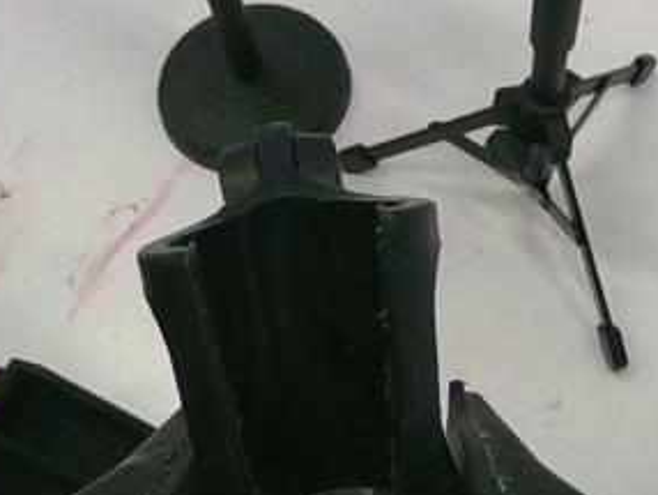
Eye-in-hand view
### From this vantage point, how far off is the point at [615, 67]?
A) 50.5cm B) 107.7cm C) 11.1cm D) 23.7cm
A)

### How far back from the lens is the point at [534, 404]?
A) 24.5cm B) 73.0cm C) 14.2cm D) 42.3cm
D)

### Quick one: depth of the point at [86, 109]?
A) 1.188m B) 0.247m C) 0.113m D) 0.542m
D)

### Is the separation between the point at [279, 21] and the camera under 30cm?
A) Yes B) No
B)

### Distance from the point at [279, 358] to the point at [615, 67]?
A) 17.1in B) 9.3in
A)

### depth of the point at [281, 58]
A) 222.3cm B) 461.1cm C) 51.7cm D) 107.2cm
C)

